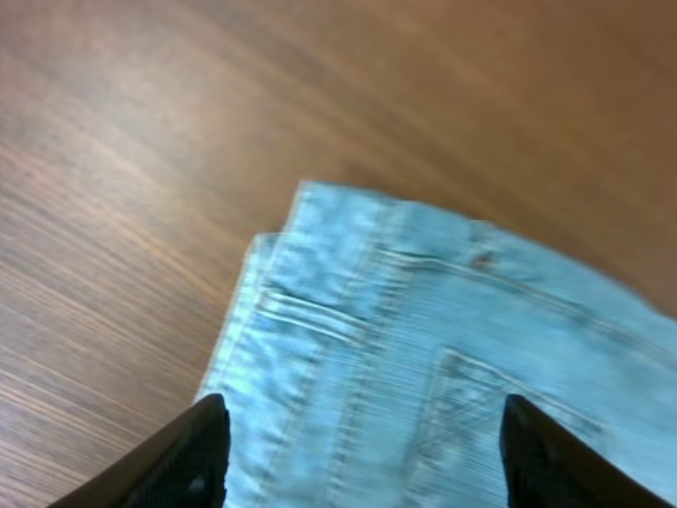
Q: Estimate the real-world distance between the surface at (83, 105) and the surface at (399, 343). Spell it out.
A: twenty centimetres
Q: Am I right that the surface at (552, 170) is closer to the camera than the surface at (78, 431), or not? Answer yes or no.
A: no
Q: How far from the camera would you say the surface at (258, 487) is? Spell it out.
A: twenty-four centimetres
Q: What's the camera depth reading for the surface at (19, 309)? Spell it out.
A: twenty-two centimetres
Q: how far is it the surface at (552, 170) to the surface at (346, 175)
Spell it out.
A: thirteen centimetres
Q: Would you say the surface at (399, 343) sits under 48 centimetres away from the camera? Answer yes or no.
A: yes
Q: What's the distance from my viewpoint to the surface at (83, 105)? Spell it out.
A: twenty-three centimetres
